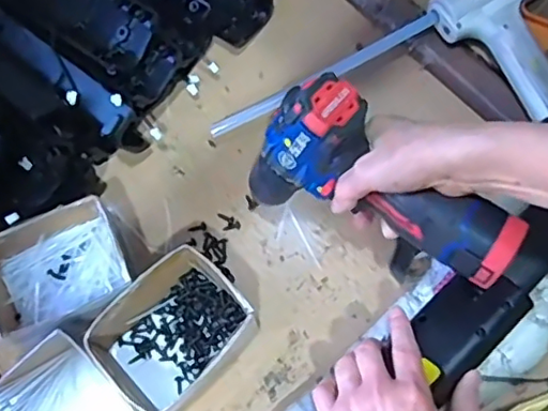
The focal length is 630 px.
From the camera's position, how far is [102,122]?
0.567 meters

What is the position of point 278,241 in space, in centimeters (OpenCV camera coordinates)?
(0.5, 3.5, 61.0)

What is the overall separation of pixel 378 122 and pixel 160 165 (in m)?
0.249

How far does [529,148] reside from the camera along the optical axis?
15.52 inches

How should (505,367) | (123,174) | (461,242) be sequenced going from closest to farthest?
1. (461,242)
2. (505,367)
3. (123,174)

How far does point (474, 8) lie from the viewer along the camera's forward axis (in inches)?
24.52

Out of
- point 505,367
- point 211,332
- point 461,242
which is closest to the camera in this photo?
point 461,242

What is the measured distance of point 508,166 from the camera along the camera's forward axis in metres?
0.406

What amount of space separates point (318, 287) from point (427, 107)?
0.229m

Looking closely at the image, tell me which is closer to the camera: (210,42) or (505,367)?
(505,367)

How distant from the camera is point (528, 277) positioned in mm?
508

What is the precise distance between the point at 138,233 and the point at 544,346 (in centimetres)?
37.4

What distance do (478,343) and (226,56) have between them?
38.5 cm

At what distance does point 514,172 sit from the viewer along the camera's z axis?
0.407m

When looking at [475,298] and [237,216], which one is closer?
[475,298]

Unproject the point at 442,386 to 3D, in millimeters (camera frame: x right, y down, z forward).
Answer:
(126, 135, 473)

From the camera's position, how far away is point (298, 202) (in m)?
0.620

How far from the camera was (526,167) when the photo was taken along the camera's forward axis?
0.400 m

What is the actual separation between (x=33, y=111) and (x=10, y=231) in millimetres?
105

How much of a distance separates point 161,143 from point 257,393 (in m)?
0.264

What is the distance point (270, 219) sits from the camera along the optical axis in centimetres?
61.8

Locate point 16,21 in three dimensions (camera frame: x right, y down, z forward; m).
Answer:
(-0.245, -0.175, 0.601)

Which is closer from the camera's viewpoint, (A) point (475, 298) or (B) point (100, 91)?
(A) point (475, 298)
